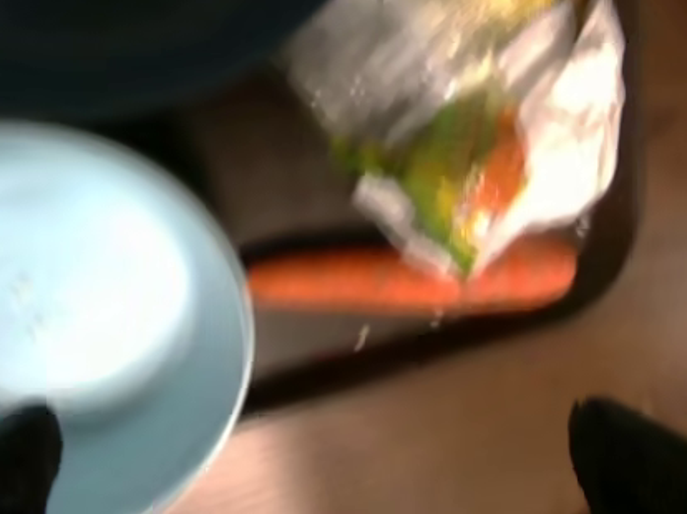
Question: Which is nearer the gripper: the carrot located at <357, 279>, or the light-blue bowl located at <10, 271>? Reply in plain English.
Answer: I'd say the carrot.

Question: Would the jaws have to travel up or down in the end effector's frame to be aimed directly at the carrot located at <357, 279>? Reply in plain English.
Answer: It's down in the gripper's frame.

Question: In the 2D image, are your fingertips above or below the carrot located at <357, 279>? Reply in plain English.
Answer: The fingertips appear below the carrot located at <357, 279> in the 2D image.

